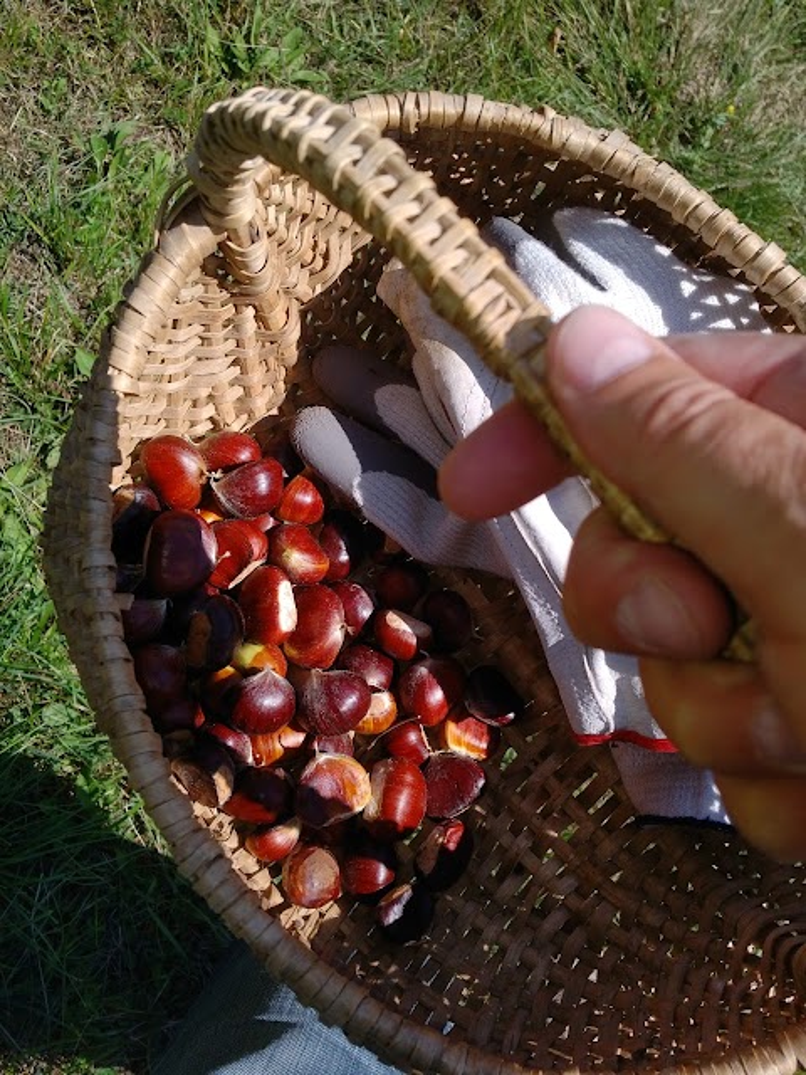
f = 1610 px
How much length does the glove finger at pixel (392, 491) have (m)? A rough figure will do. 0.10
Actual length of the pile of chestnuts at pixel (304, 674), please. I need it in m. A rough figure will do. 0.20
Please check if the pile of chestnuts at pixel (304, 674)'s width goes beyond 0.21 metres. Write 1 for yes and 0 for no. 0
